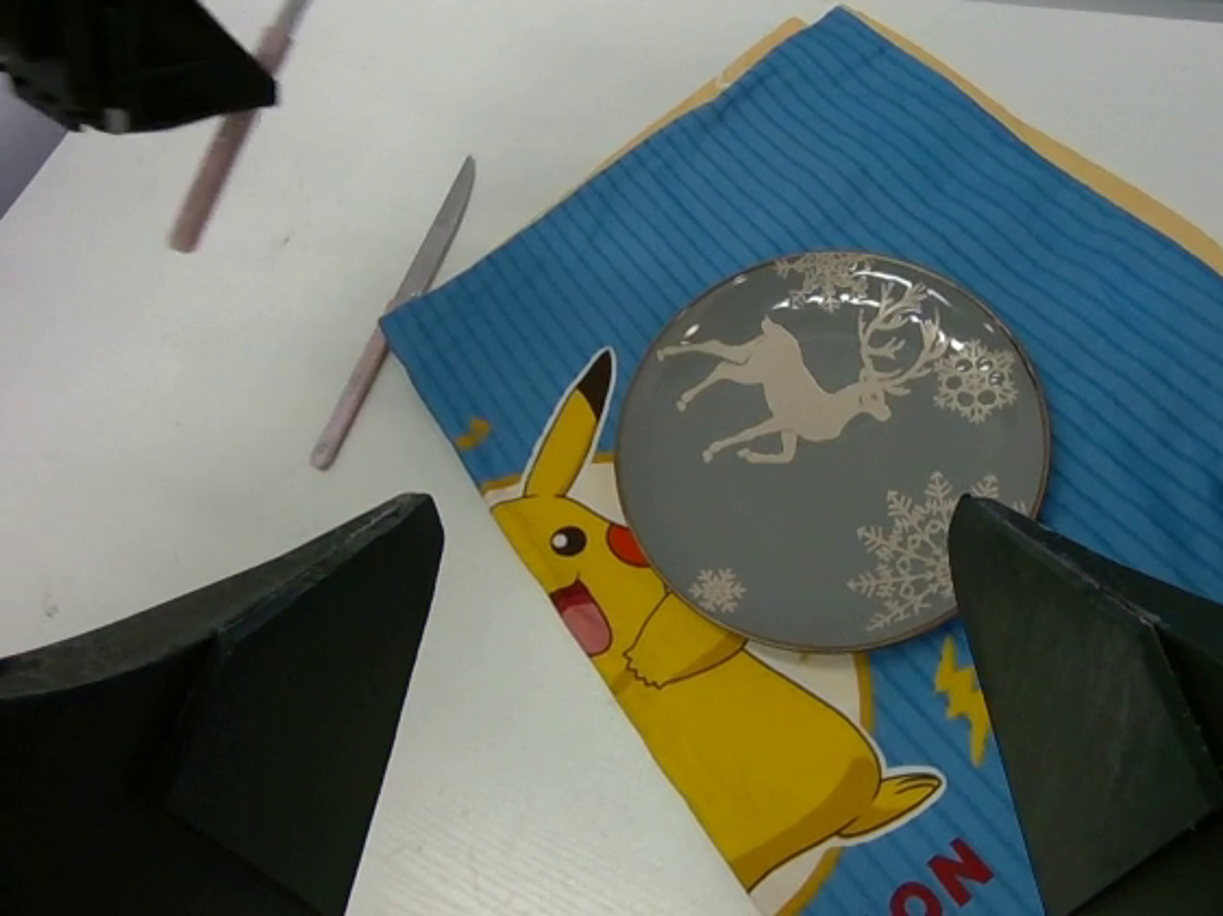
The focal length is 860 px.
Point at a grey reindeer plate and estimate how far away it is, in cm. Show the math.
Pixel: (832, 447)
Edges: (697, 606), (960, 287)
Size in pixels = sqrt((960 - 697)**2 + (606 - 287)**2) = 413 px
Physical size ~ 21.0 cm
Depth = focal length * physical size / size in pixels = 860 * 21.0 / 413 = 43.7 cm
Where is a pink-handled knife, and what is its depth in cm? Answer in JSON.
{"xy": [353, 397], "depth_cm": 52.2}
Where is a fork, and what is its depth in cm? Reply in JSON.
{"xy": [212, 177], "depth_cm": 40.7}
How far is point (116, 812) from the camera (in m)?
0.069
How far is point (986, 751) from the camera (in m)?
0.364
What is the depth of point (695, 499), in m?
0.436
